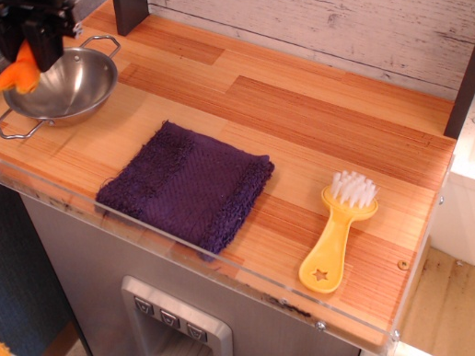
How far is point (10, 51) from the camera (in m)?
0.45
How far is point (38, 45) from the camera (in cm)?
42.4
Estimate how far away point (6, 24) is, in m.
0.44
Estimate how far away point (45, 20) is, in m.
0.41
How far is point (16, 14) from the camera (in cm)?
42.4
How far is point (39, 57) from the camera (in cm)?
43.6
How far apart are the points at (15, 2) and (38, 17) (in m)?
0.02
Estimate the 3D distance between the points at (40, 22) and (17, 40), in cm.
5.6
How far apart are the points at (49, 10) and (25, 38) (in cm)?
6.0
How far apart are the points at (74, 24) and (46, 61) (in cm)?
4.4
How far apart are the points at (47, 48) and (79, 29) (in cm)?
3.0
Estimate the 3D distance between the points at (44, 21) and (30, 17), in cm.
1.0
